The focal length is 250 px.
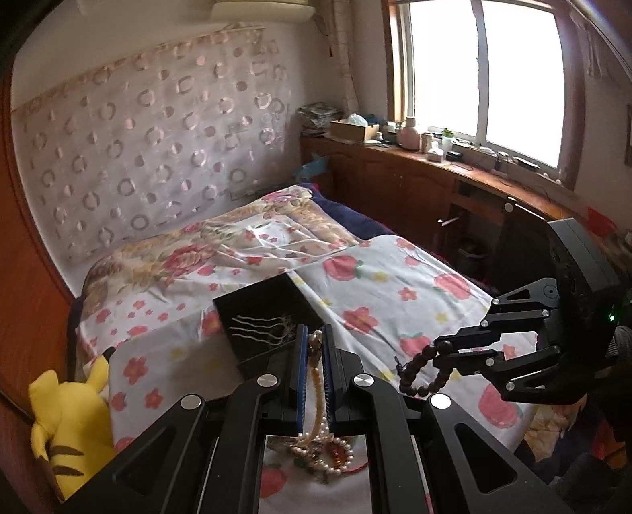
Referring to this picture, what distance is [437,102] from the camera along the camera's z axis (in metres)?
1.52

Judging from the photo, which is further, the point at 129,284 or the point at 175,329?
the point at 129,284

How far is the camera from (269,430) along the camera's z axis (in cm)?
6.4

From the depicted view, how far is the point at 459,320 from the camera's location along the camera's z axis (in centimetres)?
36.3

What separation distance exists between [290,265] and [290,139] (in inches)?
67.93

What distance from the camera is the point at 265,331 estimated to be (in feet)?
1.17

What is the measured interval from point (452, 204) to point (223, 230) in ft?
4.22

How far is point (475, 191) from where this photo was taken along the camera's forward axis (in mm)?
1174

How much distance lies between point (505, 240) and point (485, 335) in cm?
77.9

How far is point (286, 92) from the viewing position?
1.86 m

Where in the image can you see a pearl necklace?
(315, 383)

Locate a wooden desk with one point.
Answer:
[436, 174]

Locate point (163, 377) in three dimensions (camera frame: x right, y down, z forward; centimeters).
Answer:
(-23.7, 18.3, 29.7)

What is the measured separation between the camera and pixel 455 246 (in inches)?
49.96

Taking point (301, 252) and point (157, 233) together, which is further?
point (157, 233)

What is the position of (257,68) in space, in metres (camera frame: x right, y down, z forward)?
(-0.482, -1.597, 1.602)

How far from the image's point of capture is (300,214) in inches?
50.51

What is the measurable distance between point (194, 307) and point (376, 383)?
0.84 m

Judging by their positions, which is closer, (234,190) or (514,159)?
(514,159)

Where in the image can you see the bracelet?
[426, 369]
